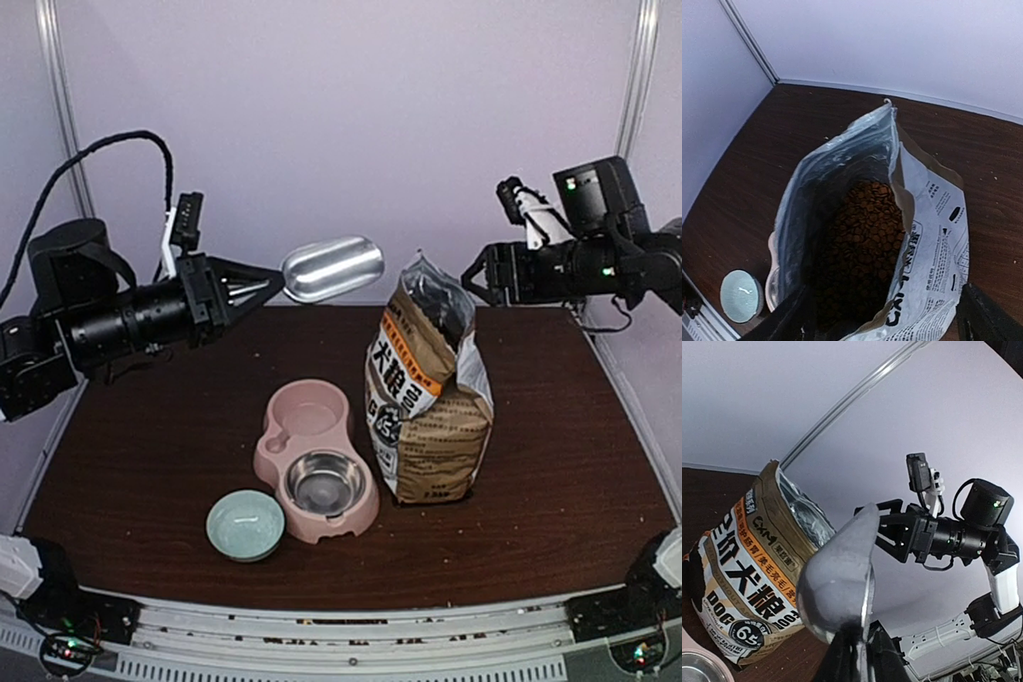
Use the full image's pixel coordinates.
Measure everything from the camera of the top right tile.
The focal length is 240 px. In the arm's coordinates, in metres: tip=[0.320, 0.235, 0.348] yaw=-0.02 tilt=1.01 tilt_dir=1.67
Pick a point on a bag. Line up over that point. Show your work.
Bag: pixel (936, 241)
Where the gripper would land: (909, 302)
Offset right in the picture ≈ 0.025 m
Offset up in the picture ≈ 0.052 m
Picture right, in the arm's axes = (cos(yaw), sin(yaw)) = (cos(-0.02), sin(-0.02)) = (1.000, -0.020)
Picture up, in the arm's axes = (-sin(yaw), cos(yaw)) = (0.020, 1.000)
Move = offset right × picture right + offset up × picture up = 0.025 × (1.000, -0.020) + 0.052 × (0.020, 1.000) = (0.026, 0.051) m
New position = tip + move = (0.320, 0.235) + (0.026, 0.051) = (0.346, 0.286) m
Length of the move = √(0.026² + 0.051²) = 0.057 m
Already lined up (within 0.02 m)? 0.057 ≥ 0.02, so no
